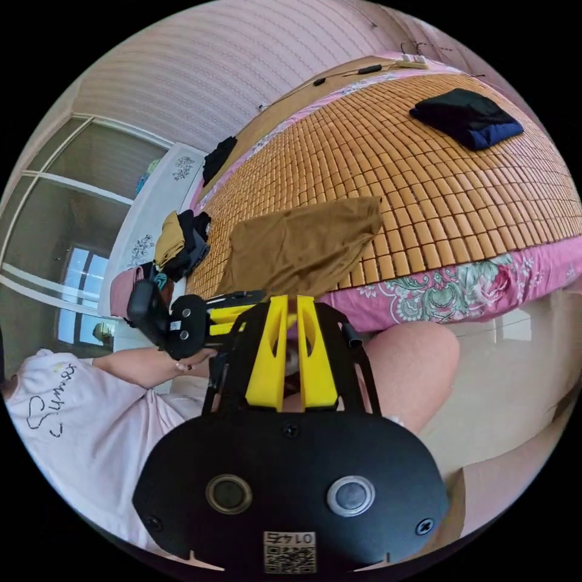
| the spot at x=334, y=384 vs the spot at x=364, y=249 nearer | The spot at x=334, y=384. |
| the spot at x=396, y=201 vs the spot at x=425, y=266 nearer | The spot at x=425, y=266. |
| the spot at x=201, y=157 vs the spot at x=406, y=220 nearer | The spot at x=406, y=220. |
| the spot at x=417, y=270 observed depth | 23 centimetres. |
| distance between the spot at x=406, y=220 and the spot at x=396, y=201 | 5 centimetres. |
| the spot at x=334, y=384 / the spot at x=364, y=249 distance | 29 centimetres. |
